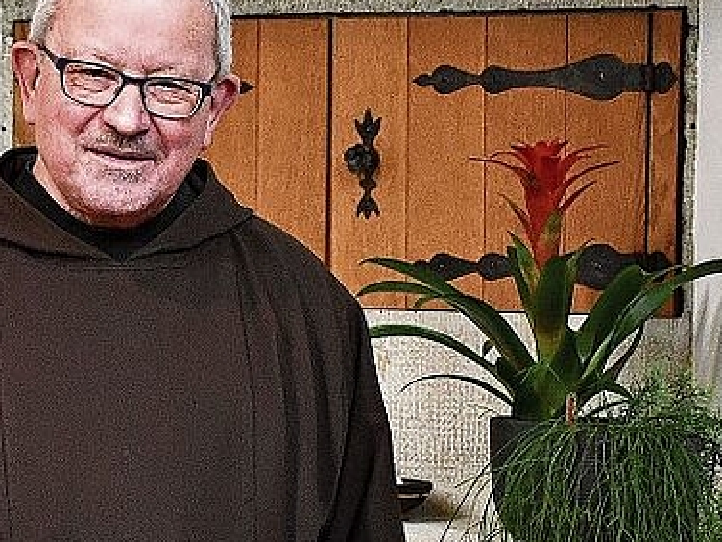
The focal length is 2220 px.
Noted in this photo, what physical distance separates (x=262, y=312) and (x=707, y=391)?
4.18ft

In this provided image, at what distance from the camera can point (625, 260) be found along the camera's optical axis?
3.33 metres

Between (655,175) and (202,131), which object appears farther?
(655,175)

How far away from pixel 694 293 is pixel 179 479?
1572 millimetres

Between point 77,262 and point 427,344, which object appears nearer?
point 77,262

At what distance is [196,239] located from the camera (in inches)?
76.1

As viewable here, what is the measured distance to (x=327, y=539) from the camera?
199 cm

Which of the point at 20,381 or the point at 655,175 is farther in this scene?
the point at 655,175

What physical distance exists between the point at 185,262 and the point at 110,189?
0.16 metres

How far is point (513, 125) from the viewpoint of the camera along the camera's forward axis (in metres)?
3.37

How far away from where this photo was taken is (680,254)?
332 cm

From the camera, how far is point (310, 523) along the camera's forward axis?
6.30 feet

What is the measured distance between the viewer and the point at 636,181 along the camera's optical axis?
3330mm

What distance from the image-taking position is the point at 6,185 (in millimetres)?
1916

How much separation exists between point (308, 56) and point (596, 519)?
3.38 ft

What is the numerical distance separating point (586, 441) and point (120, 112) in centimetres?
118

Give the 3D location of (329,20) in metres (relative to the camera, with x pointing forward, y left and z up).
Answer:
(3.46, 0.05, 0.39)

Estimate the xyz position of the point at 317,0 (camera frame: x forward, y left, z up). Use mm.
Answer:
(3464, 67, 418)

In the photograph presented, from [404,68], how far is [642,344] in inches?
22.1

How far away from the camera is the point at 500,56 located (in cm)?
339

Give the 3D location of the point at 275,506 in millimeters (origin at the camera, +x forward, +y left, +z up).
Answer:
(1891, 73, -201)
